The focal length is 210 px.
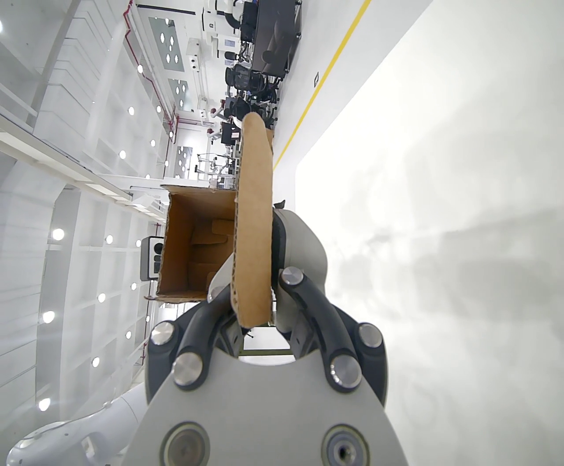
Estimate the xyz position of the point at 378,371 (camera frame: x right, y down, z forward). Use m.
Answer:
(0.032, 0.044, 0.060)

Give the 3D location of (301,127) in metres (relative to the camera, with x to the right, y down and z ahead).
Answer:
(0.308, -1.075, 2.329)

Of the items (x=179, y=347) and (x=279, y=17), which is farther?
(x=279, y=17)

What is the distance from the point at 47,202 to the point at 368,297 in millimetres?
5043

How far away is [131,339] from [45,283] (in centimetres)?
271.7

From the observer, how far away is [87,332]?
12.997 ft

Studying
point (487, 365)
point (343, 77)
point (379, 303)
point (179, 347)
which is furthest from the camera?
point (343, 77)

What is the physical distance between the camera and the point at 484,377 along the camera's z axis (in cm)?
16.7

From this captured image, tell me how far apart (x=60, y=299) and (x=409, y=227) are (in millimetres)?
5268

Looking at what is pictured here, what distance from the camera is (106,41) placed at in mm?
3642

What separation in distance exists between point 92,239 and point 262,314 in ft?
18.377

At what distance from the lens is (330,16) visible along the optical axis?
6.015 ft

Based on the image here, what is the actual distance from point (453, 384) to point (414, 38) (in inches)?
16.66

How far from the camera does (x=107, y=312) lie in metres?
4.520

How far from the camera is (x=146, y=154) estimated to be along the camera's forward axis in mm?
5527

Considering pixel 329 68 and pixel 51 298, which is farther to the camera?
pixel 51 298

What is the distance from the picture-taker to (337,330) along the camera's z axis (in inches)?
2.64

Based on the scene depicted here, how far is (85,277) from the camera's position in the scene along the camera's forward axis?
4.011 m

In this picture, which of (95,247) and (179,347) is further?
(95,247)

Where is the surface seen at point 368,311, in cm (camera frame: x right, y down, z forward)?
(15.6, 14.5, 33.7)

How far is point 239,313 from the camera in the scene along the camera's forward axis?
2.97 inches

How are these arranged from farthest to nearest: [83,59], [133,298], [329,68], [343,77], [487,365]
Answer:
[133,298] → [83,59] → [329,68] → [343,77] → [487,365]

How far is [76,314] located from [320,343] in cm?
551.7
